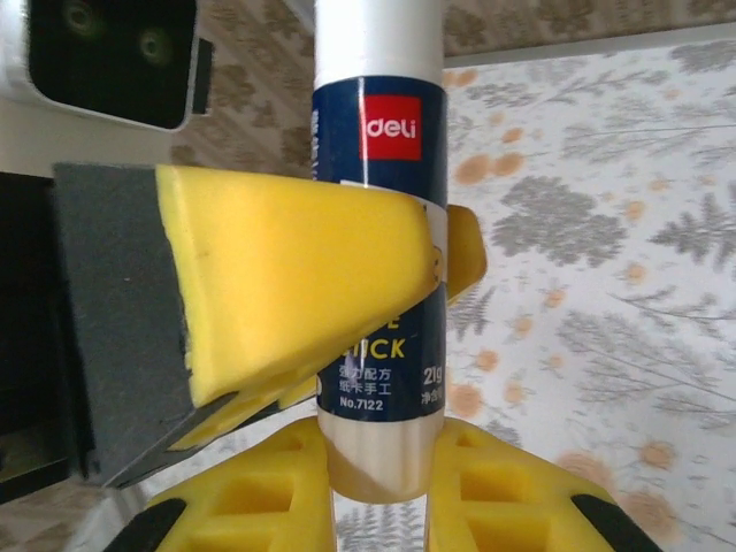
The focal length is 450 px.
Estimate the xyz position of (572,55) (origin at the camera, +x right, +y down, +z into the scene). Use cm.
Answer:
(22.2, -24.3, 49.1)

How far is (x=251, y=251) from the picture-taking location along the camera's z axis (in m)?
0.06

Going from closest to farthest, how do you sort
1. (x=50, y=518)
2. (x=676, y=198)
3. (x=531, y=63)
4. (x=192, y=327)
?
(x=192, y=327), (x=676, y=198), (x=531, y=63), (x=50, y=518)

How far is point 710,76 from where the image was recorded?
0.38m

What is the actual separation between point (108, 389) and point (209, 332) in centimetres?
2.8

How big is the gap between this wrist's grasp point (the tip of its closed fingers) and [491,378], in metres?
0.31

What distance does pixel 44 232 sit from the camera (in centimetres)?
9.1

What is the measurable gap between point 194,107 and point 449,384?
0.33 metres

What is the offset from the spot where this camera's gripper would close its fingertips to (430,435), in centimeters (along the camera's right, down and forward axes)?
(0.9, -0.7, -1.3)

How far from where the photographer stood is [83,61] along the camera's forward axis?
0.339 ft

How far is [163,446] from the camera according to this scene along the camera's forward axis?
0.07 meters

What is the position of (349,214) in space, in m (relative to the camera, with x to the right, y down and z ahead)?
(-0.003, -0.009, 0.063)

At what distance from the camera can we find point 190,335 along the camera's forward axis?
62 mm

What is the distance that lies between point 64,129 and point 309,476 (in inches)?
3.97

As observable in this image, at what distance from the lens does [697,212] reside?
1.113 ft

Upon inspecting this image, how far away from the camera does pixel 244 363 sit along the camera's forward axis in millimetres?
61

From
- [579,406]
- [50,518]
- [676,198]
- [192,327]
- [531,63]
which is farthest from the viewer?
[50,518]

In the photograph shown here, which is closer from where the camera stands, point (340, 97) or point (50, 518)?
point (340, 97)

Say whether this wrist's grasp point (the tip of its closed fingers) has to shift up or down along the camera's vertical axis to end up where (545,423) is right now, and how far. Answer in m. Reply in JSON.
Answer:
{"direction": "down", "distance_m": 0.077}

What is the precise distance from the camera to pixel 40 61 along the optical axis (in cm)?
9.7

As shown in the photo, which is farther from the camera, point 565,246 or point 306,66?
point 306,66

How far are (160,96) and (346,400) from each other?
0.321 ft

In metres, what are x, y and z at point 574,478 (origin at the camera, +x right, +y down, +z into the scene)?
(0.031, 0.031, 0.067)

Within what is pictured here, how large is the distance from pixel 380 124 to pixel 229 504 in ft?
0.20

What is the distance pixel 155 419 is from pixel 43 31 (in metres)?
0.09

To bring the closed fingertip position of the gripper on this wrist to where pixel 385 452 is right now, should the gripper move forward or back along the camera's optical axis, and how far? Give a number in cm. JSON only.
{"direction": "back", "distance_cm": 1.7}
